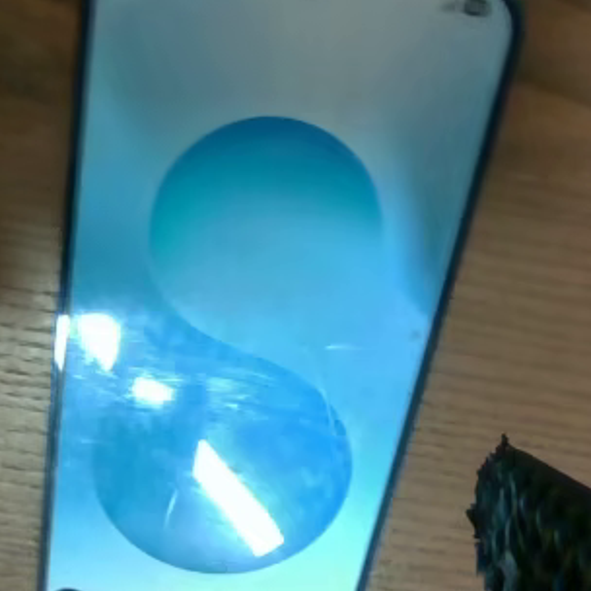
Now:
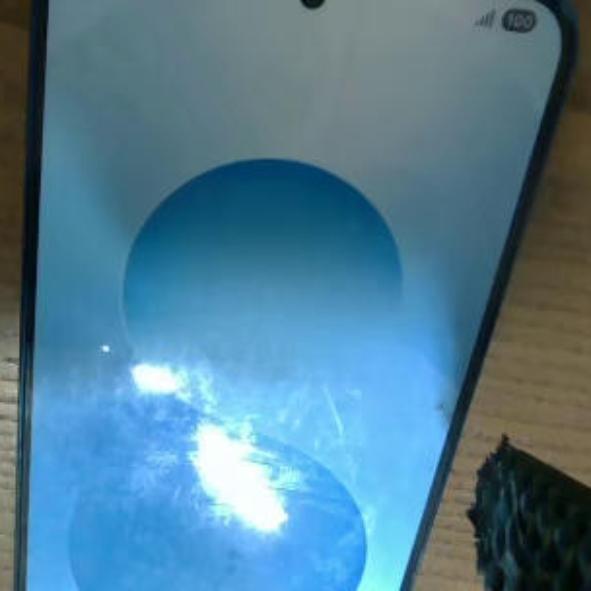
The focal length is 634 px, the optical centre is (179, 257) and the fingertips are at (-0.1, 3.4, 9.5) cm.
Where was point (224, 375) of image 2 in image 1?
[230, 310]
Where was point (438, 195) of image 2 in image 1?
[410, 152]
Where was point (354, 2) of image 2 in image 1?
out of view
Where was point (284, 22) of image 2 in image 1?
[286, 5]
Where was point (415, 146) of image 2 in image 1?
[392, 111]
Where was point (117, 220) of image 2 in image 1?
[145, 168]
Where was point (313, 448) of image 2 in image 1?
[306, 372]
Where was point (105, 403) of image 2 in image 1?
[131, 328]
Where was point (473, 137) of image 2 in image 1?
[439, 103]
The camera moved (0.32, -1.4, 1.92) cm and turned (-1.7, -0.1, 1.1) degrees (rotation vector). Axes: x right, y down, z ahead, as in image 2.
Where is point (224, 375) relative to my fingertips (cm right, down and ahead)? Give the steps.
Match in image 1: (230, 310)
Lens distortion: small
Without the rotation = (230, 310) rotated by (1.7, 0.1, -1.1) degrees = (232, 290)
Shift in y = 290 - 375 = -85 px
Pixels from centre = 290 - 257 = 33 px
Depth = (focal length * move down - pixels from centre * move ahead) / shift = (634 * (-1.4) - 33 * 1.92) / (-85) = (-887.6 - 63.36) / (-85) = -950.96 / (-85) = 11.2 cm
Right of the camera = (x - centre x) * depth / focal length = (224 - 179) * 11.2 / 634 = 0.8 cm
Down from the camera = (y - centre y) * depth / focal length = (375 - 257) * 11.2 / 634 = 2.1 cm
From the fingertips = (right, down, depth) - fingertips = (0.8, 2.1, 11.2) - (-0.1, 3.4, 9.5) = (0.9, -1.3, 1.7) cm
Between the fingers? no
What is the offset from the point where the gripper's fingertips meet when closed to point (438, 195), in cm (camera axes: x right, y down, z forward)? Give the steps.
Match in image 1: (410, 152)
Lens distortion: small
Without the rotation = (410, 152) rotated by (1.7, 0.1, -1.1) degrees = (410, 128)
Shift in y = 128 - 195 = -67 px
Pixels from centre = 128 - 257 = -129 px
Depth = (focal length * move down - pixels from centre * move ahead) / shift = (634 * (-1.4) - (-129) * 1.92) / (-67) = (-887.6 - (-247.68)) / (-67) = -639.92 / (-67) = 9.6 cm
Right of the camera = (x - centre x) * depth / focal length = (438 - 179) * 9.6 / 634 = 3.9 cm
Down from the camera = (y - centre y) * depth / focal length = (195 - 257) * 9.6 / 634 = -0.9 cm
From the fingertips = (right, down, depth) - fingertips = (3.9, -0.9, 9.6) - (-0.1, 3.4, 9.5) = (4.0, -4.3, 0.1) cm
Between the fingers? no
